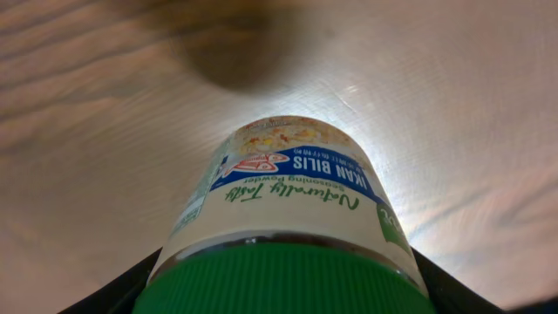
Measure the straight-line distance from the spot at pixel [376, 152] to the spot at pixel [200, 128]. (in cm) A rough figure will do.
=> 12cm.
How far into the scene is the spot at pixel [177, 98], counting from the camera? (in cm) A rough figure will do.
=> 17cm.
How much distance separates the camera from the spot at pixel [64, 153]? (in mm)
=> 178mm.
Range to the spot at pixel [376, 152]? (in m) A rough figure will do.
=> 0.20m.
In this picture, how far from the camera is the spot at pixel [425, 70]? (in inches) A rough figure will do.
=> 7in.
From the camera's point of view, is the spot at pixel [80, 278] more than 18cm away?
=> Yes.
